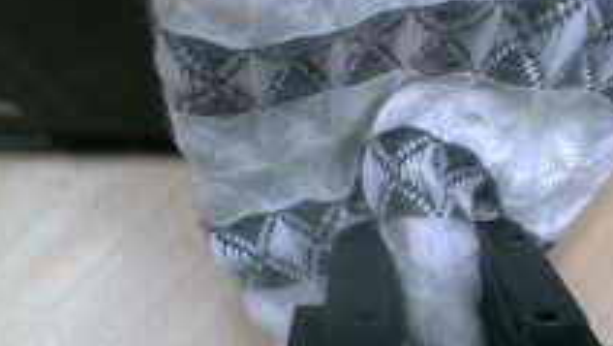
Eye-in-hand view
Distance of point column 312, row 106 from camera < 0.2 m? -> yep
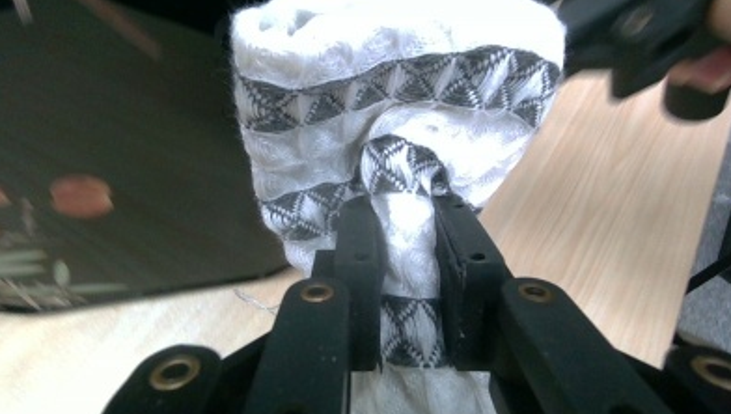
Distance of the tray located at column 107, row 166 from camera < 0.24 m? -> yep
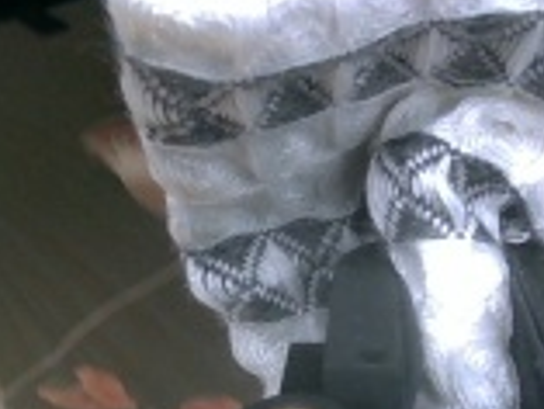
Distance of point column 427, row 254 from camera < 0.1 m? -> yep
